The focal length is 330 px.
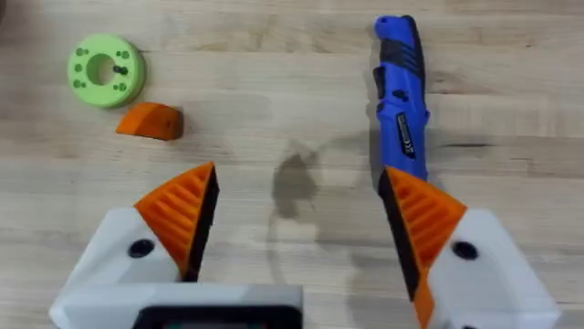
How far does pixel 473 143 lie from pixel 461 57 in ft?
0.33

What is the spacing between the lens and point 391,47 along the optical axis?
35.9cm

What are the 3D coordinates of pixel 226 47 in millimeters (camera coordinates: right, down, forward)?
(-84, -137, 406)

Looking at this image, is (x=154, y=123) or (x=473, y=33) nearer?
(x=154, y=123)

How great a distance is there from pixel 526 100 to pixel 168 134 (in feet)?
1.34

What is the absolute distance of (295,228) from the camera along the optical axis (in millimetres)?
397

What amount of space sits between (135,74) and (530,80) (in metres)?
0.46

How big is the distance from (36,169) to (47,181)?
22 mm

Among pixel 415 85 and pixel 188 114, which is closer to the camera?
pixel 415 85

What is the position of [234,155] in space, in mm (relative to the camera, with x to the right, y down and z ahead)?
(-75, -4, 403)

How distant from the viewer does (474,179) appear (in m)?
0.38

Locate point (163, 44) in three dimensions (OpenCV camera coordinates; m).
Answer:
(-0.163, -0.142, 0.412)

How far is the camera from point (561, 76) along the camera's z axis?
0.38 m

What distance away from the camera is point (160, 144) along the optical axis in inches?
16.17

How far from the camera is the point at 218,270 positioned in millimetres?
404

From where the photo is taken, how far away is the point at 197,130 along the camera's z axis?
0.41 metres

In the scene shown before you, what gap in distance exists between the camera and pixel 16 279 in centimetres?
42.4

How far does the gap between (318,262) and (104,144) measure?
301 mm

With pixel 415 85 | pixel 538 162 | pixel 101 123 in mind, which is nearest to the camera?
pixel 415 85

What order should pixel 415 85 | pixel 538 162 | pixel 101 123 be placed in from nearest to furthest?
pixel 415 85
pixel 538 162
pixel 101 123

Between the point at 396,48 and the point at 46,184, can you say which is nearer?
the point at 396,48

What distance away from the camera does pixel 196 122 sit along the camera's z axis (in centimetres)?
40.8

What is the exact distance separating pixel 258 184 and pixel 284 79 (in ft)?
0.42
